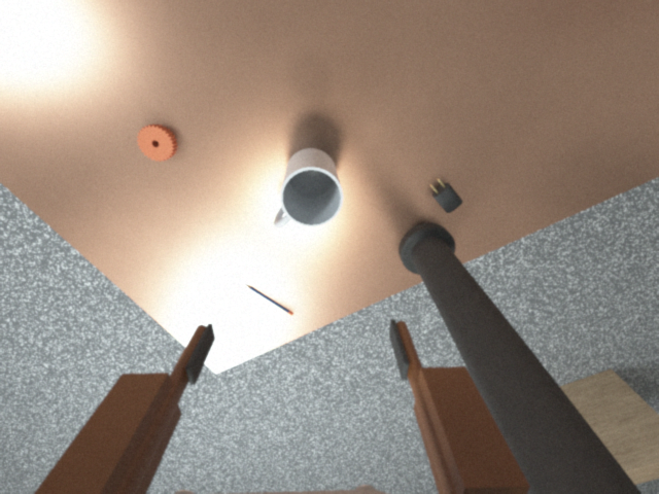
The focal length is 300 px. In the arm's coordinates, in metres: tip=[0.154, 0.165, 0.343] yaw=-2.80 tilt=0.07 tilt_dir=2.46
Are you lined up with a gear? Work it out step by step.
Gear: pixel (151, 144)
Spot straight below the gripper: (306, 156)
Error right in the image ≈ -0.200 m
Error up in the image ≈ 0.020 m
Image right, in the arm's axes = (cos(yaw), sin(yaw)) = (cos(-2.80), sin(-2.80)) = (-0.942, -0.335)
Image up, in the arm's axes = (-sin(yaw), cos(yaw)) = (0.335, -0.942)
Move = error right × image right + error up × image up = -0.200 × (-0.942, -0.335) + 0.020 × (0.335, -0.942) = (0.195, 0.048) m
New position = tip + move = (0.154, 0.165) + (0.195, 0.048) = (0.349, 0.213) m
Length of the move = √(0.195² + 0.048²) = 0.201 m
Lined up (within 0.02 m)? 0.201 ≥ 0.02, so no
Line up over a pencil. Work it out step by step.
Pencil: pixel (270, 300)
Spot straight below the gripper: (306, 156)
Error right in the image ≈ -0.075 m
Error up in the image ≈ -0.248 m
Image right, in the arm's axes = (cos(yaw), sin(yaw)) = (cos(-2.80), sin(-2.80)) = (-0.942, -0.335)
Image up, in the arm's axes = (-sin(yaw), cos(yaw)) = (0.335, -0.942)
Move = error right × image right + error up × image up = -0.075 × (-0.942, -0.335) + (-0.248) × (0.335, -0.942) = (-0.012, 0.259) m
New position = tip + move = (0.154, 0.165) + (-0.012, 0.259) = (0.142, 0.424) m
Length of the move = √((-0.012)² + 0.259²) = 0.259 m
Already lined up (within 0.02 m)? 0.259 ≥ 0.02, so no
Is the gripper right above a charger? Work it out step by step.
Charger: pixel (447, 198)
Spot straight below the gripper: (306, 156)
Error right in the image ≈ 0.205 m
Error up in the image ≈ -0.061 m
Image right, in the arm's axes = (cos(yaw), sin(yaw)) = (cos(-2.80), sin(-2.80)) = (-0.942, -0.335)
Image up, in the arm's axes = (-sin(yaw), cos(yaw)) = (0.335, -0.942)
Move = error right × image right + error up × image up = 0.205 × (-0.942, -0.335) + (-0.061) × (0.335, -0.942) = (-0.214, -0.011) m
New position = tip + move = (0.154, 0.165) + (-0.214, -0.011) = (-0.060, 0.154) m
Length of the move = √((-0.214)² + (-0.011)²) = 0.214 m
Lined up (within 0.02 m)? 0.214 ≥ 0.02, so no
